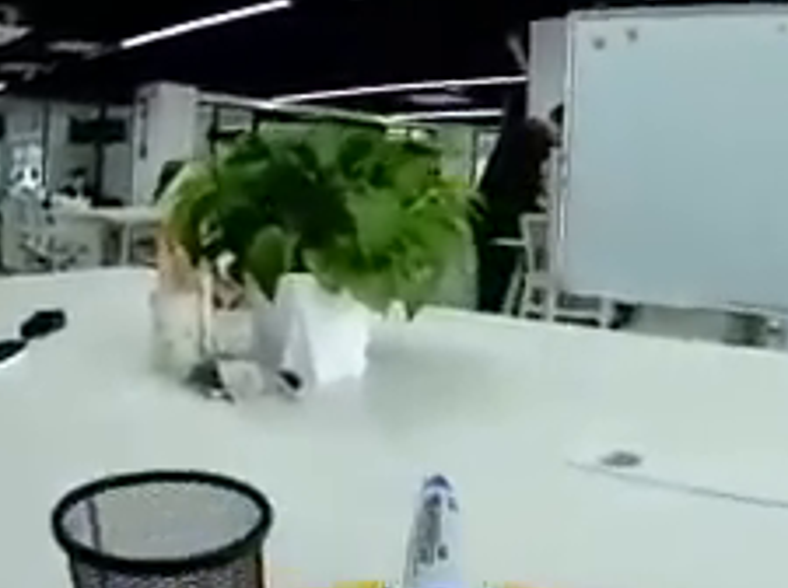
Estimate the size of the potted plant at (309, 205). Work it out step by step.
Actual size ≈ 25.4 cm
Edge pixels: (254, 133), (389, 307)
Size in the image = sqrt((389 - 254)^2 + (307 - 133)^2) = 220 px
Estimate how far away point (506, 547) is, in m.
0.45
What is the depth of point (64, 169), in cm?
551.0
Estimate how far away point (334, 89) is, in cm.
565.1
